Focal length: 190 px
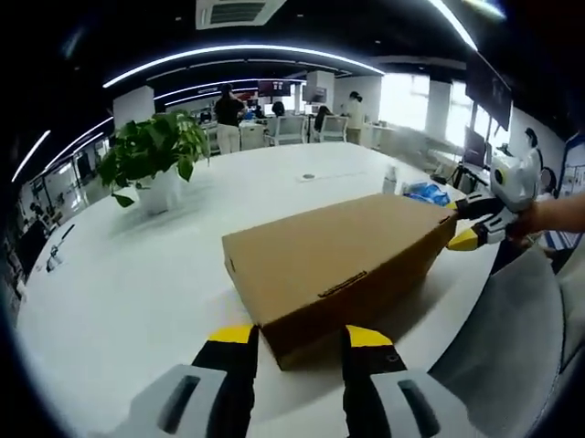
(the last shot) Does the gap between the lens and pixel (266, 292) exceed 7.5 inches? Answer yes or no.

No

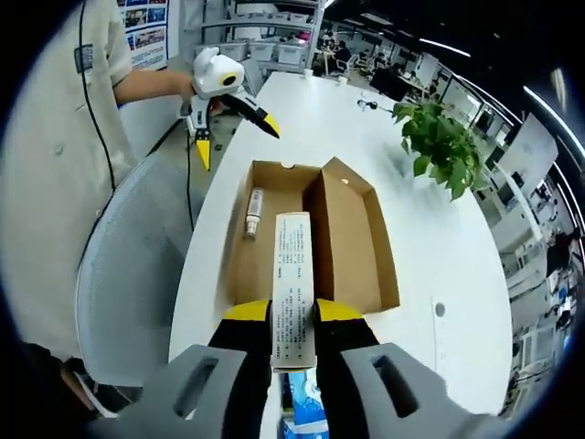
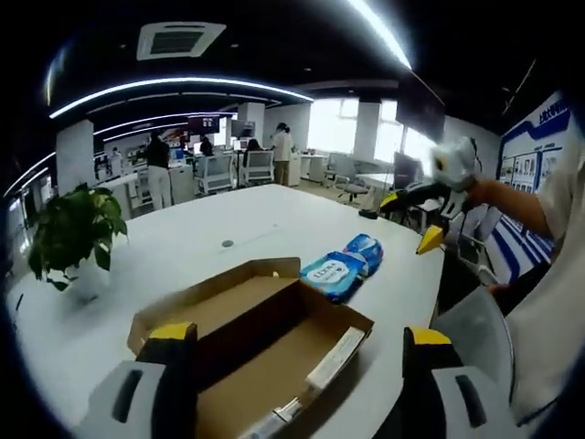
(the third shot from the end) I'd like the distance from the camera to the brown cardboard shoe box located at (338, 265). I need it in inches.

Roughly 5.4 inches from the viewpoint.

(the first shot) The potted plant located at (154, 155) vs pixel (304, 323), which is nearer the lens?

Closer: pixel (304, 323)

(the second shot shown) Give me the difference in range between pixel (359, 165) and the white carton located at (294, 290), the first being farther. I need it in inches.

It's 18.8 inches farther away.

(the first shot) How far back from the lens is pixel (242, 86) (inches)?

Pixel (242, 86) sits about 183.4 inches away.

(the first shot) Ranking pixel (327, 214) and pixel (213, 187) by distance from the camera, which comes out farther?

Pixel (213, 187) is more distant.

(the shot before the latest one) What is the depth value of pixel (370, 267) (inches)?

Its depth is about 14.1 inches.

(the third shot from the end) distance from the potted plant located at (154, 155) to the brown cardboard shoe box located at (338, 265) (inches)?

Somewhere around 18.6 inches.

